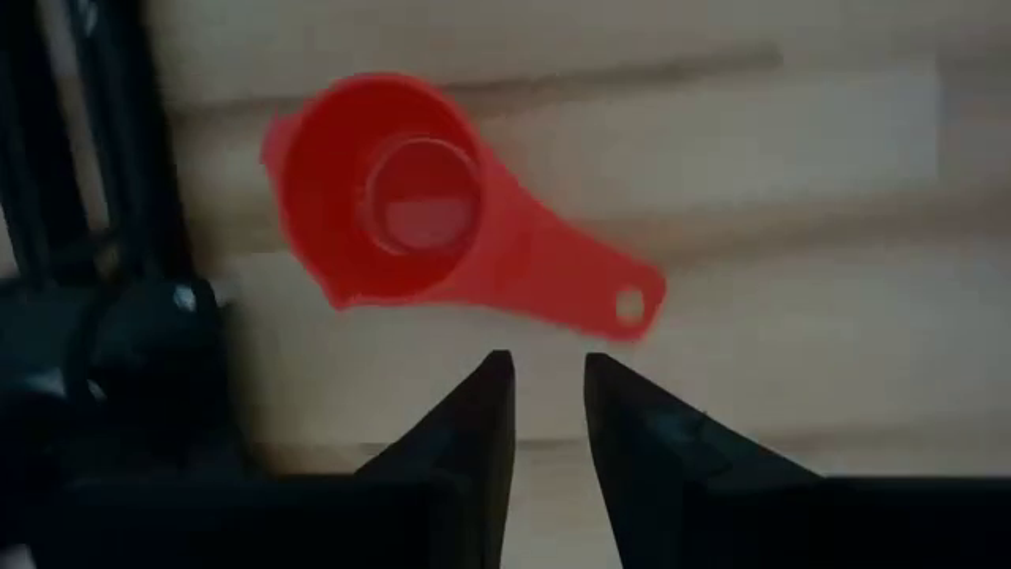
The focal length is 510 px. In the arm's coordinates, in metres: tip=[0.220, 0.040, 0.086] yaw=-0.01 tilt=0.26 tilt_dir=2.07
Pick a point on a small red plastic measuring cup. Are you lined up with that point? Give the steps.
Small red plastic measuring cup: pixel (419, 228)
Spot straight below the gripper: (567, 308)
Gap right in the picture ~ -0.059 m
Gap up in the picture ~ 0.032 m
Picture right, in the arm's axes = (cos(yaw), sin(yaw)) = (cos(-0.01), sin(-0.01)) = (1.000, -0.010)
Picture up, in the arm's axes = (-sin(yaw), cos(yaw)) = (0.010, 1.000)
Move = gap right * picture right + gap up * picture up = -0.059 * (1.000, -0.010) + 0.032 * (0.010, 1.000) = (-0.059, 0.033) m
New position = tip + move = (0.220, 0.040) + (-0.059, 0.033) = (0.161, 0.073) m
Distance to move = sqrt((-0.059)**2 + 0.033**2) = 0.068 m
Lined up (within 0.02 m)? 0.068 >= 0.02, so no
